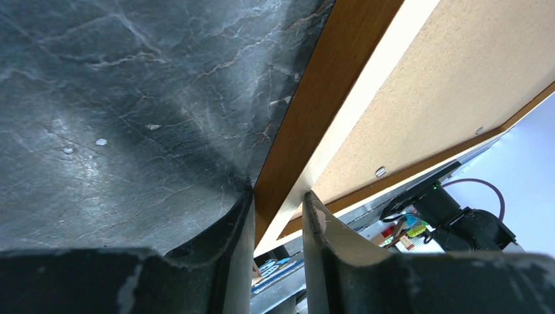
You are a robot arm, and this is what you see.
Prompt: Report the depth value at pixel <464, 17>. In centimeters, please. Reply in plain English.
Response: Pixel <464, 17> sits about 12.0 cm away.

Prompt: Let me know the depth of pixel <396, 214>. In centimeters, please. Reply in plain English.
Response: 52.6 cm.

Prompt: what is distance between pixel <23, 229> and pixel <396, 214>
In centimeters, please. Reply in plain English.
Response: The distance is about 53.6 cm.

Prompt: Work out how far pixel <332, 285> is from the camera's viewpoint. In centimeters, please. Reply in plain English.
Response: Around 4.9 cm.

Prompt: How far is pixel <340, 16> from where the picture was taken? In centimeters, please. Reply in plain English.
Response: Around 8.1 cm.

